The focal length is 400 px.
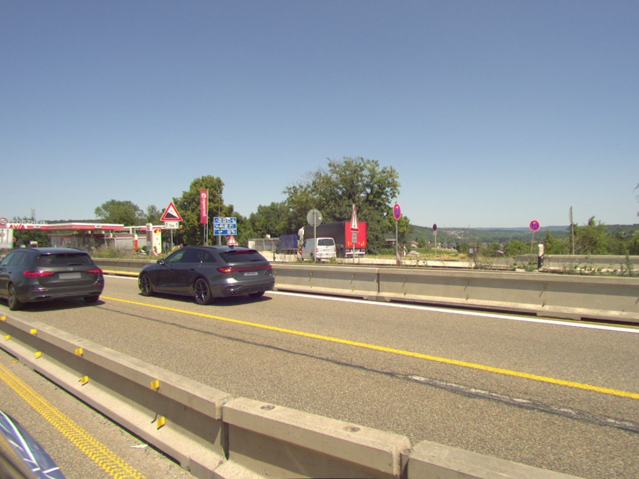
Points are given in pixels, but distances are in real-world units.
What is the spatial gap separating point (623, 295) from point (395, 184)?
179 ft

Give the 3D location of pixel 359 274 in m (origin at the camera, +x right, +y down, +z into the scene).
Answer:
(1.04, 0.87, 10.28)

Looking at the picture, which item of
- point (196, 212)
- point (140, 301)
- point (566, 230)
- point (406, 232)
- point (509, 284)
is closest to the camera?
point (509, 284)

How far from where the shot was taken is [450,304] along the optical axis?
8.64m

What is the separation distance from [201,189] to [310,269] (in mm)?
46134

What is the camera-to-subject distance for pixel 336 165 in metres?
62.0

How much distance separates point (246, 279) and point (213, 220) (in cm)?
3780

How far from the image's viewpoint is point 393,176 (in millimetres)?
62669

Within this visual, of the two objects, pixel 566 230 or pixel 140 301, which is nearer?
pixel 140 301

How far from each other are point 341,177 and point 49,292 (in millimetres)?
52674

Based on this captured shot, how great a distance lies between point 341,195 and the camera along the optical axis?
60384 millimetres

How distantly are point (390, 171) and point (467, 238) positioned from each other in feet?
177

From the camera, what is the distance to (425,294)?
911 cm

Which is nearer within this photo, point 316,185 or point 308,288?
point 308,288

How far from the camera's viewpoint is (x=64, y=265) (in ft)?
29.5

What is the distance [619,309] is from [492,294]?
214cm

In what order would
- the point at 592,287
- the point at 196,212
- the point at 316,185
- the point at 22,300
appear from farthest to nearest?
the point at 316,185 → the point at 196,212 → the point at 22,300 → the point at 592,287

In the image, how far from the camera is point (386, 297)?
964 cm

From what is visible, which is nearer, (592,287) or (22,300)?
(592,287)

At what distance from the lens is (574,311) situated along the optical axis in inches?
282

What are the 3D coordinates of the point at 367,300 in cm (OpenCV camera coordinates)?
(121, 150, 1005)

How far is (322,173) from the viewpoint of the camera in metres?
63.5

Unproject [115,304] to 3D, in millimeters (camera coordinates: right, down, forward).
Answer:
(-5235, 1631, 10454)
